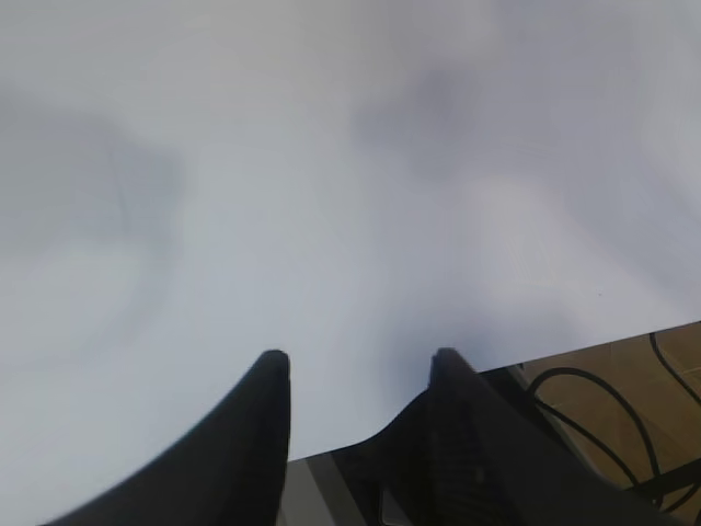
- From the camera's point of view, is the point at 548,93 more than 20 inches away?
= no
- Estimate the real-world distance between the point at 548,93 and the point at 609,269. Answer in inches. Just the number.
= 4.4
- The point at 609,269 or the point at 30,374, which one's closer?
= point at 30,374
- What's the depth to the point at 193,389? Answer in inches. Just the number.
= 10.6
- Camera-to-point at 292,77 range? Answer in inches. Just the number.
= 10.6
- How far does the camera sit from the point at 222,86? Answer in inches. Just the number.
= 10.3
